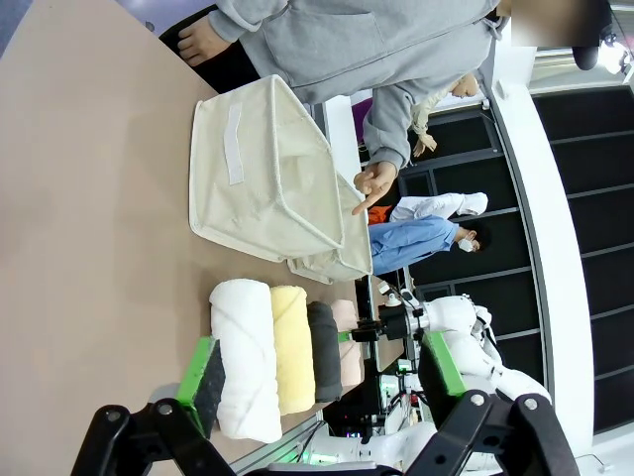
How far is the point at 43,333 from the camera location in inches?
9.11

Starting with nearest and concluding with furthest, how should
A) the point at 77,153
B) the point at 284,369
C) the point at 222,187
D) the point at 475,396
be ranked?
the point at 475,396 → the point at 77,153 → the point at 222,187 → the point at 284,369

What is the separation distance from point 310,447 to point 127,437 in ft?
3.42

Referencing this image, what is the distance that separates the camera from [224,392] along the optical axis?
411mm

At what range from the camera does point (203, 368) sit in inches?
4.57

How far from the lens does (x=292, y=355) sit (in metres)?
0.56

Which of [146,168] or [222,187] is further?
[222,187]

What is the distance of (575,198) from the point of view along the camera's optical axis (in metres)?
3.27

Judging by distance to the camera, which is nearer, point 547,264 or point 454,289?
point 547,264

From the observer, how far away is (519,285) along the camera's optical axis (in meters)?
3.62

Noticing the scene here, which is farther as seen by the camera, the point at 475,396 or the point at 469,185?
the point at 469,185

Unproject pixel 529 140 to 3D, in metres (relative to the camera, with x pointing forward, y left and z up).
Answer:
(3.575, -2.484, 1.203)

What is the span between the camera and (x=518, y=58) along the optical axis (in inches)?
127.12

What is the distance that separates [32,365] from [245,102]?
0.42 meters

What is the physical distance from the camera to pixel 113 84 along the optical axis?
346 mm

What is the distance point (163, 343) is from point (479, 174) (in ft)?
14.18

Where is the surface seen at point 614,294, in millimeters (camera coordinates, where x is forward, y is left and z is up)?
(2884, -3198, -541)

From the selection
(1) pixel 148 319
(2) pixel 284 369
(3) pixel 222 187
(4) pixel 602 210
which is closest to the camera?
(1) pixel 148 319

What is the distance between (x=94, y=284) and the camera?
0.30 meters

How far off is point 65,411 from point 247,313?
0.821 ft

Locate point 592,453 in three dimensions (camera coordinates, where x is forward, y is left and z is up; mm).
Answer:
(2416, -2835, -2155)

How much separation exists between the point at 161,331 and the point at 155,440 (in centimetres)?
31.7

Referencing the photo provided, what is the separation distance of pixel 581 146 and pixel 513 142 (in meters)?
0.90
